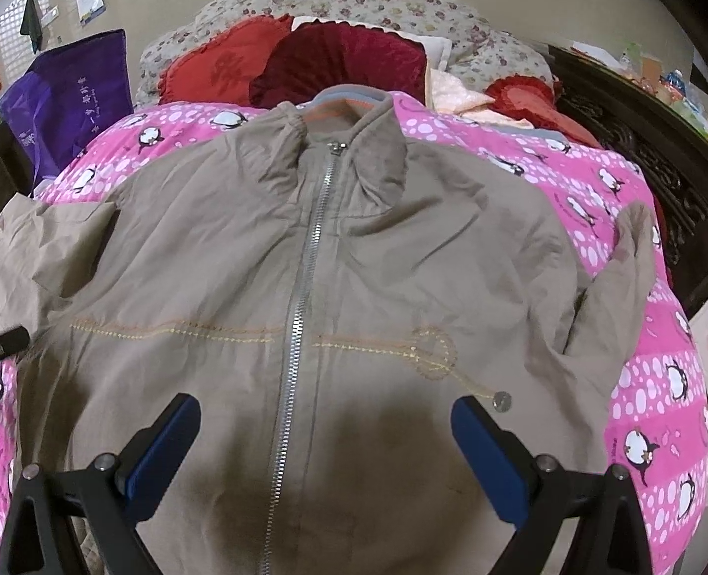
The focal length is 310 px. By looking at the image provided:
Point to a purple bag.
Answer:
(69, 100)

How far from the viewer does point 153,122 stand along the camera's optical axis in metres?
0.303

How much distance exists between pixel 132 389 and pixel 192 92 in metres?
0.770

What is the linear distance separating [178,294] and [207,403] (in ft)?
0.275

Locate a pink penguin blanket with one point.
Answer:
[655, 397]

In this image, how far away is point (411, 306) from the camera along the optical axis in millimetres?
200

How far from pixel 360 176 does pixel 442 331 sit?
0.123m

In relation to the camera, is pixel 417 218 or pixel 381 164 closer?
pixel 381 164

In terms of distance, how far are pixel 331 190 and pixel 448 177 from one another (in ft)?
0.304

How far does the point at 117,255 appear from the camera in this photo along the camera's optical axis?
208mm

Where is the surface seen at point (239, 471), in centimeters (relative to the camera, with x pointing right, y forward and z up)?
(-5.9, 13.2, -9.8)

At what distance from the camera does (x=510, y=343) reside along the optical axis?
19.8 cm

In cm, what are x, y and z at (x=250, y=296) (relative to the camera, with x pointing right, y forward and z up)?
(-6.8, 19.2, -0.5)

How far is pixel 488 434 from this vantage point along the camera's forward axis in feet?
0.265

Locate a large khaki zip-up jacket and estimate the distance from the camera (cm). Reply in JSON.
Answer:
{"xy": [386, 288], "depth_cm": 20.6}

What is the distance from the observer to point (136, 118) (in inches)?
13.25

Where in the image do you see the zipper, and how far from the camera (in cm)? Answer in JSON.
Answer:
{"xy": [301, 308], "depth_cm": 19.3}

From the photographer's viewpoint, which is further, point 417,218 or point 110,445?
point 417,218

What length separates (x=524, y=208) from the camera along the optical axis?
19.9 centimetres

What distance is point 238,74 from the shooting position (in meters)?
0.588
